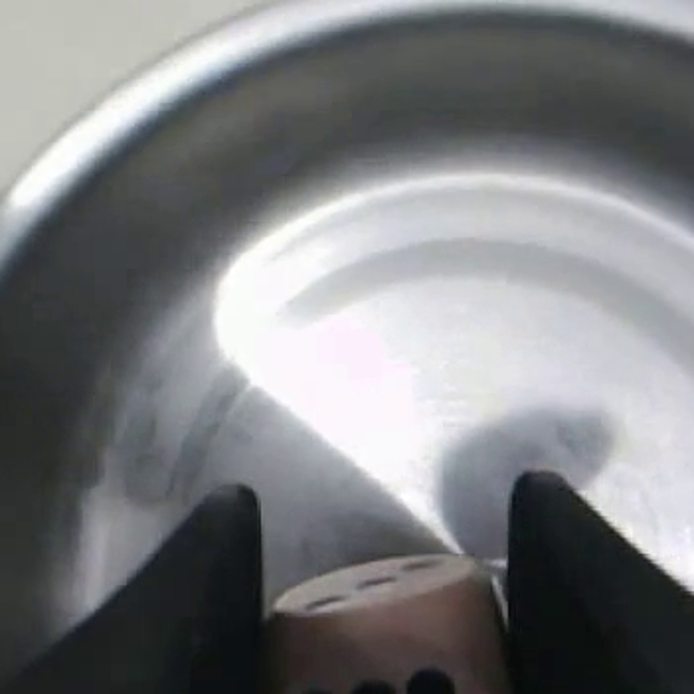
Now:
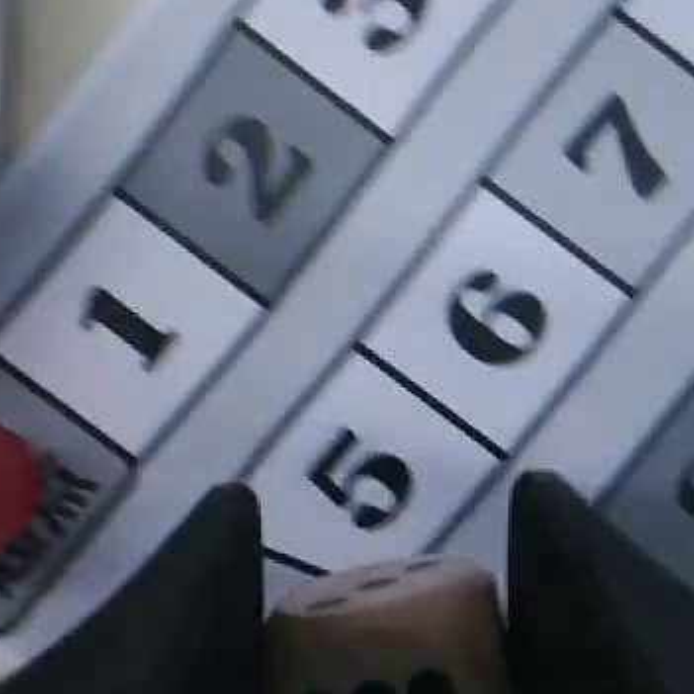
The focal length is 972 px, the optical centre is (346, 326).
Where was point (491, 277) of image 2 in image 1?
out of view
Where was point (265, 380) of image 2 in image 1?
out of view
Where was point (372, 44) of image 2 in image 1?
out of view
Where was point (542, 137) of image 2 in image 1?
out of view
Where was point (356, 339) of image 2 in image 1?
out of view
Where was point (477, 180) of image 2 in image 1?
out of view
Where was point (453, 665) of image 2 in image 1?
moved
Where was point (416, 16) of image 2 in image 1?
out of view
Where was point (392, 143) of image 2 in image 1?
out of view
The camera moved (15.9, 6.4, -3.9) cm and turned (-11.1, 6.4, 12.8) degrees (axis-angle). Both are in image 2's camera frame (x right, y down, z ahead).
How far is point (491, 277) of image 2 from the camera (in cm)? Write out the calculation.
Match in image 1: out of view, so can't triangulate
Depth by eye ≈ 22.0 cm
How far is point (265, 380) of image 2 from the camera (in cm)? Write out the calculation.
Match in image 1: out of view, so can't triangulate
Depth by eye ≈ 22.3 cm
